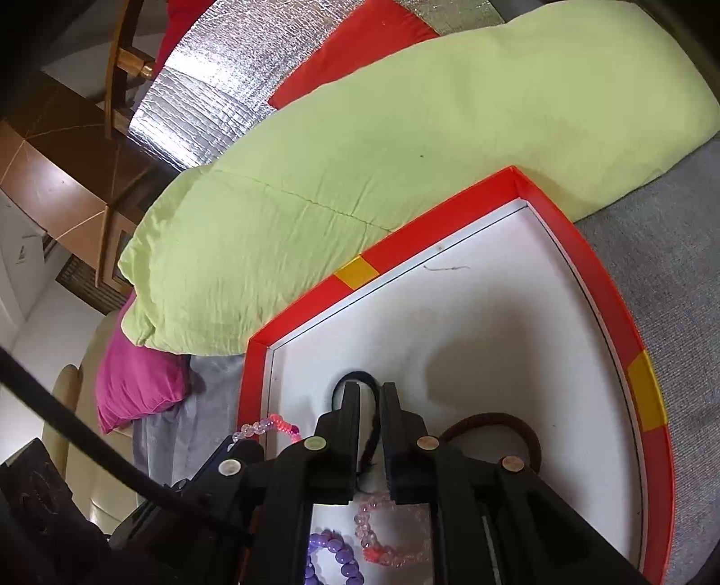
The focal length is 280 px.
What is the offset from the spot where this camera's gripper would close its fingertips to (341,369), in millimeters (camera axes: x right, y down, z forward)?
(-17, -1, 58)

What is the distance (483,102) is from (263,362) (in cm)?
27.6

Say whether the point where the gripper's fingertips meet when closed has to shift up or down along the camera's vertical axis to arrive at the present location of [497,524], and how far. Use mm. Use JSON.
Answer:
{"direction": "down", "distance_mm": 19}

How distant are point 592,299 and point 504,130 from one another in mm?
96

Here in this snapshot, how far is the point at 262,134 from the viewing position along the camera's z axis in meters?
0.169

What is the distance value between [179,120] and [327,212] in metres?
0.803

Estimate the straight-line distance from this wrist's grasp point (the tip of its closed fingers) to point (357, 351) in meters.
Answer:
0.056

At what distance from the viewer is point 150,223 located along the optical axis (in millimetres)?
300

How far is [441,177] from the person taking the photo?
137 millimetres

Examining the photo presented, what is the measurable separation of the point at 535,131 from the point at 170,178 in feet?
3.261

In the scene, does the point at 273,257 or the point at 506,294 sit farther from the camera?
the point at 273,257

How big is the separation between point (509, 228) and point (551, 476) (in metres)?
0.128

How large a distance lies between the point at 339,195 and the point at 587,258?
0.138 m

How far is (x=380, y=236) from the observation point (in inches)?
6.71

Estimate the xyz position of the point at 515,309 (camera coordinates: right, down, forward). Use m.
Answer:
(0.073, -0.004, 0.119)

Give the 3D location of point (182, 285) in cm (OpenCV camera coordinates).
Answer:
(-17.3, -3.0, 22.0)

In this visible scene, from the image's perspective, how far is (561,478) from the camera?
73mm

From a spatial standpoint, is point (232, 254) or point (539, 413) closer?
point (539, 413)

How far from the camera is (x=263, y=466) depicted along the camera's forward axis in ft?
0.237

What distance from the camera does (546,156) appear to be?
0.105 meters

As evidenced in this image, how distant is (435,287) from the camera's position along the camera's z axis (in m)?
0.159

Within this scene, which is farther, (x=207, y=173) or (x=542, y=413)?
(x=207, y=173)

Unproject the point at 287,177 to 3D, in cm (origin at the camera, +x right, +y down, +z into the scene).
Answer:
(-5.0, -9.0, 15.7)

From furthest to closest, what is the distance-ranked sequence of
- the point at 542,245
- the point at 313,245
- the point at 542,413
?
1. the point at 313,245
2. the point at 542,245
3. the point at 542,413

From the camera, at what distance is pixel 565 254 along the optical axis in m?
0.104

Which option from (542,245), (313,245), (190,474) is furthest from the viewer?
(190,474)

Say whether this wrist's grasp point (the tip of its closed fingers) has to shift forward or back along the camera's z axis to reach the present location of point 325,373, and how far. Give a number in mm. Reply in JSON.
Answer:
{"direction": "forward", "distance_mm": 70}
